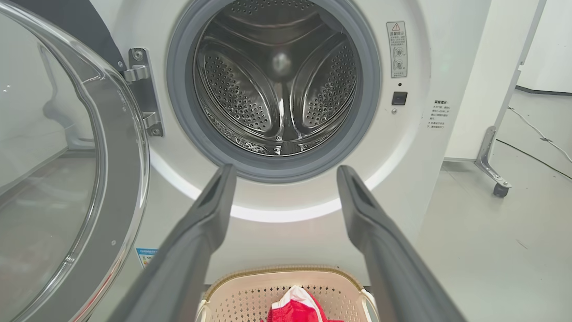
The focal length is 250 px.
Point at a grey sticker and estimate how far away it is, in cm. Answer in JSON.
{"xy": [396, 27], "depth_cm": 36.6}
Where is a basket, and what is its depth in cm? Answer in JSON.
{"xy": [239, 297], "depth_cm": 46.5}
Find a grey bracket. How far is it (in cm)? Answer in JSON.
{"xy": [138, 77], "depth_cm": 35.1}
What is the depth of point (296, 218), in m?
0.487
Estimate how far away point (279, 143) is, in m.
0.475
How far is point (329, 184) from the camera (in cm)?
47.6
